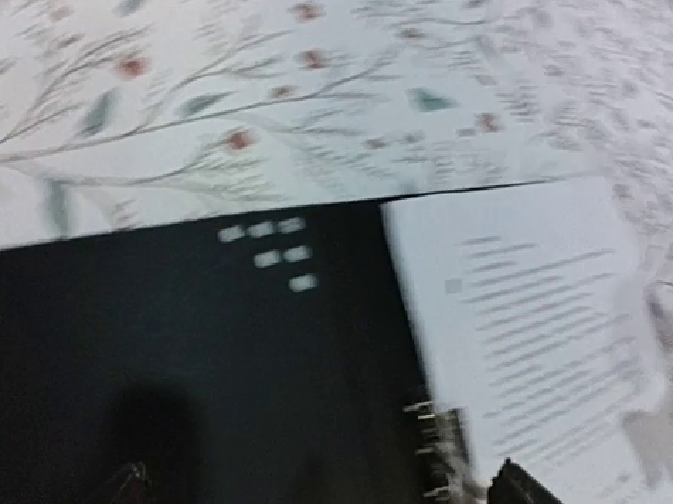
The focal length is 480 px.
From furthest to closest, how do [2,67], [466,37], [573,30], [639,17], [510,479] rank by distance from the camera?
[639,17] > [573,30] > [466,37] > [2,67] > [510,479]

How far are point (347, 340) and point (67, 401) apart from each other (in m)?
0.14

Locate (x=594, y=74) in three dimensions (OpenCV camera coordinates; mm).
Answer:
(238, -162, 381)

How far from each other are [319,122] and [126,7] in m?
0.14

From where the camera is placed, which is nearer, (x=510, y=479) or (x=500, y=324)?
(x=510, y=479)

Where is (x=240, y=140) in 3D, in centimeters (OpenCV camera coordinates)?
(-5.1, -5.9, 24.6)

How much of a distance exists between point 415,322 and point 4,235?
0.21 m

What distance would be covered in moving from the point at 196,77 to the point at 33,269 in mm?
134

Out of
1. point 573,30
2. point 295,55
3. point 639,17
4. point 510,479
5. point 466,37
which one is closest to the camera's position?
point 510,479

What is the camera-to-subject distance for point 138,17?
0.24m

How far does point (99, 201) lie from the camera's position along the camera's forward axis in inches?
8.42

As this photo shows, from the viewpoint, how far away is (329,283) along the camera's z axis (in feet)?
0.80

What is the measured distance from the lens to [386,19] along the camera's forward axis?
30.6 centimetres

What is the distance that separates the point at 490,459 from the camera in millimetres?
250

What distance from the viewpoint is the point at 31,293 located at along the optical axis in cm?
19.1

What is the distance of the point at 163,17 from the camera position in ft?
0.82

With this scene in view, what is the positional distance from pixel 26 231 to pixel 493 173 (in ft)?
0.90

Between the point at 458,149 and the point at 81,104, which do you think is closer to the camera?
the point at 81,104

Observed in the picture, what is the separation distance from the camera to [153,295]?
8.33 inches

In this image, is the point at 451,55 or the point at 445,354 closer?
the point at 445,354

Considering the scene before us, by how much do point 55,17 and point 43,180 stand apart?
106 millimetres

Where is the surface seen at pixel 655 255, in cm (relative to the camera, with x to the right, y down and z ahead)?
(26.9, 0.4, 34.8)

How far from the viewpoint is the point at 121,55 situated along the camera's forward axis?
235 mm
